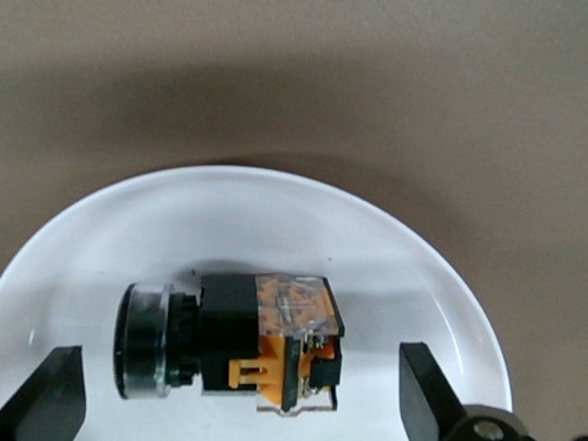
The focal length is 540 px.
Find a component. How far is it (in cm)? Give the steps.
Pixel: (262, 336)
Edges: (115, 331), (340, 348)
Size in the image = sqrt((340 - 115)^2 + (348 - 331)^2) = 226 px
Actual size: about 6.6 cm
Depth = focal length * actual size / size in the image = 540 * 6.6 / 226 = 15.8 cm
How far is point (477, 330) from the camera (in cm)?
17.4
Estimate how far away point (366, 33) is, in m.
0.166
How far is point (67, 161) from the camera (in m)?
0.184
